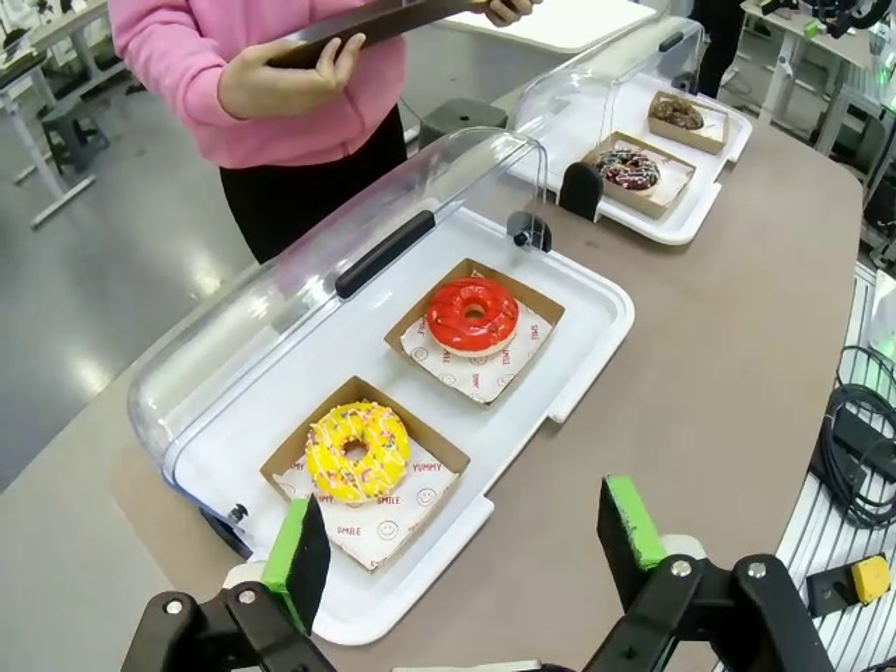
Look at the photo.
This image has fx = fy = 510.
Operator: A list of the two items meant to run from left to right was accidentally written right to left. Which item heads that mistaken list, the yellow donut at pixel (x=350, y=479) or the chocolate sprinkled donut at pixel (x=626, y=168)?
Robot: the chocolate sprinkled donut
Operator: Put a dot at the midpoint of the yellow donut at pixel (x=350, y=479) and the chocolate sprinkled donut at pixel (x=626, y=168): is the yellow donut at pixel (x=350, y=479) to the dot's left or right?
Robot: left
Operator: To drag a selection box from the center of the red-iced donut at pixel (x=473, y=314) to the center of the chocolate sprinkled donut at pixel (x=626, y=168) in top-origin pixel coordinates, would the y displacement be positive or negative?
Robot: negative
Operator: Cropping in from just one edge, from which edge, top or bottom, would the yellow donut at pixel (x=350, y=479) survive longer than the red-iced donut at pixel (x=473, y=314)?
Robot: top
